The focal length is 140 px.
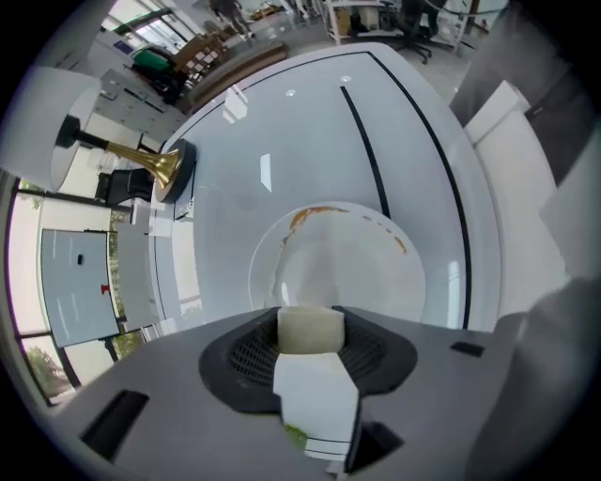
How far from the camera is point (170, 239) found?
0.260 m

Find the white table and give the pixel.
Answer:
(281, 141)
